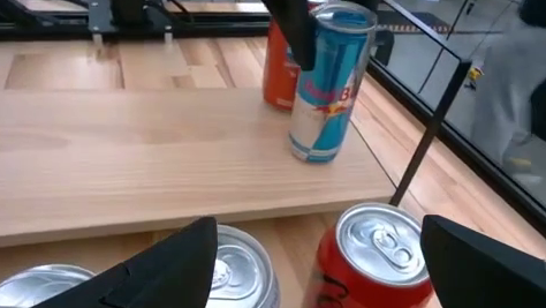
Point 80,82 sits 0.492 m from the camera.
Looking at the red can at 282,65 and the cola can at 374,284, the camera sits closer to the cola can.
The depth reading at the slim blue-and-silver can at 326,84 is 0.302 m.
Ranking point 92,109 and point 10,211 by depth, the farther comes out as point 92,109.
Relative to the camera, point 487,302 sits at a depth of 0.075 m.
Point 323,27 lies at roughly 0.277 m from the camera.
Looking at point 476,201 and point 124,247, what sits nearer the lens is point 124,247.
